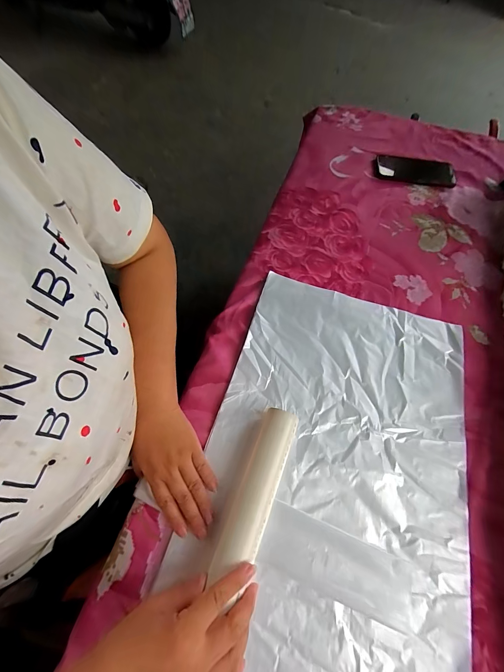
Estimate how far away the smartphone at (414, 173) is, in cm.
62.1
